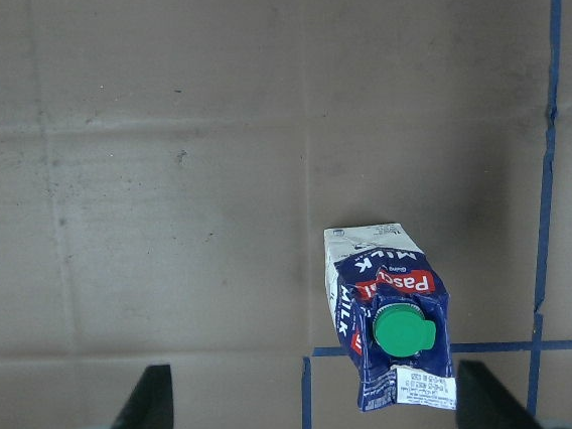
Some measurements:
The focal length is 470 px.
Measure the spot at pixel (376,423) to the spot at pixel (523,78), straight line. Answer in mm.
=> Straight line: 387 mm.
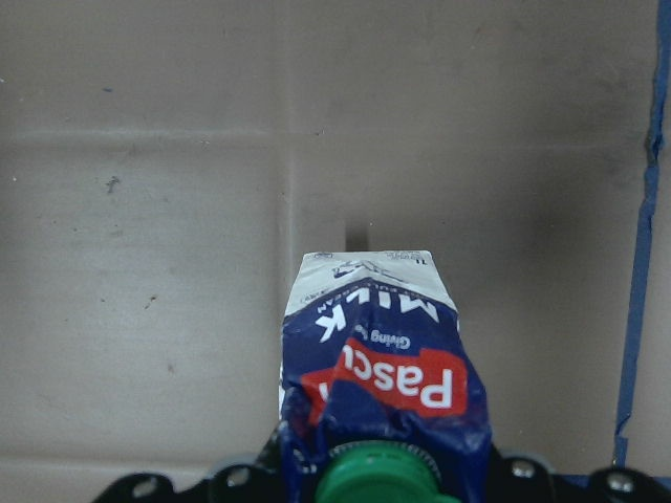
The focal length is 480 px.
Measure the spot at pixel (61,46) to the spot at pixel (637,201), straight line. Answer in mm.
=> Straight line: 395 mm.
